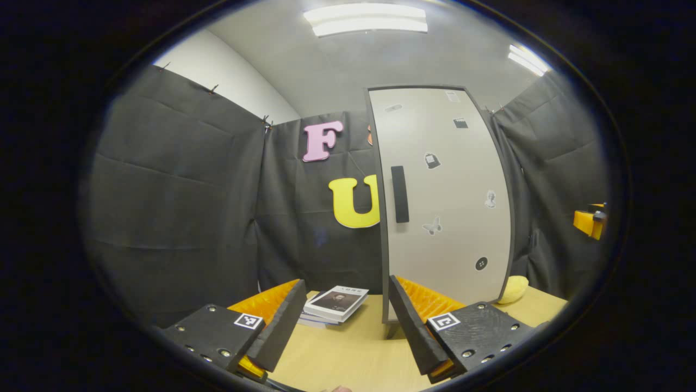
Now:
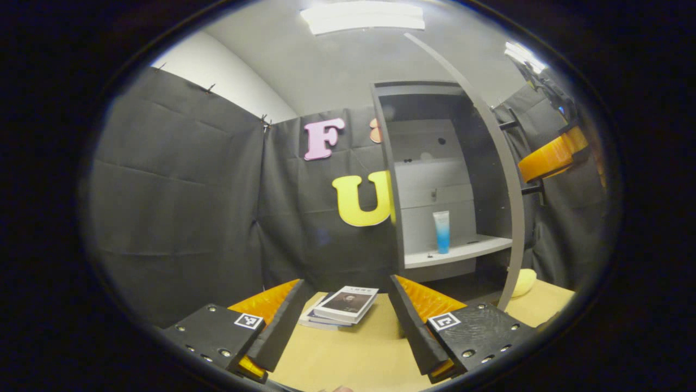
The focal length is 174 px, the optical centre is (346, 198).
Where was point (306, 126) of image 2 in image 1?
[306, 128]
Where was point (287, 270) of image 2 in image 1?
[282, 268]
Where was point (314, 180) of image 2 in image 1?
[311, 181]
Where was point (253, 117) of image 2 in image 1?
[255, 118]
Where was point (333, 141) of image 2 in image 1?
[331, 144]
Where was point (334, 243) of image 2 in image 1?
[328, 243]
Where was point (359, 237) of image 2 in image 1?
[353, 238]
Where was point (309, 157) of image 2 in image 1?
[307, 158]
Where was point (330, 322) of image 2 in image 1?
[318, 320]
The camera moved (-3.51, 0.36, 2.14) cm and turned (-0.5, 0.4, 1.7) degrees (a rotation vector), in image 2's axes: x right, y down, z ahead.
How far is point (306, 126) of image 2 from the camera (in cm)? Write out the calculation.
Match in image 1: (306, 128)
Lens distortion: too large to triangulate
Depth: about 121.7 cm
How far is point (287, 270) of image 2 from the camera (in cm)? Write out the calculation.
Match in image 1: (282, 268)
Lens distortion: too large to triangulate
Depth: about 102.0 cm
